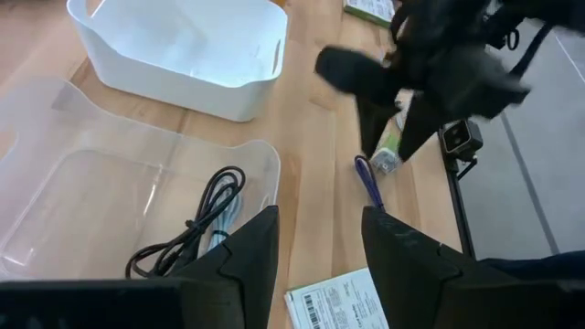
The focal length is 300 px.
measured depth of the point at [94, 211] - 9.7 inches
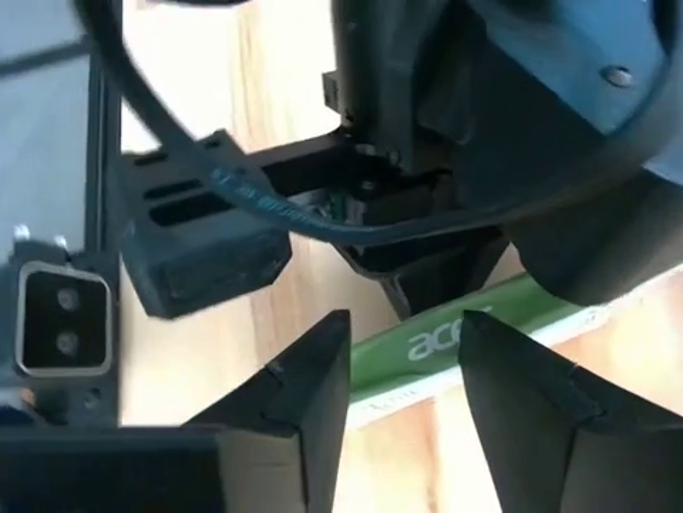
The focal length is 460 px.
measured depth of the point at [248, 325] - 7.9 inches
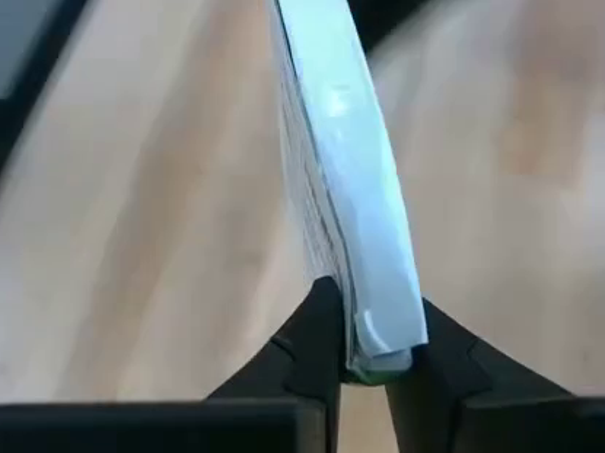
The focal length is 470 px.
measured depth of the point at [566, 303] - 8.1 inches
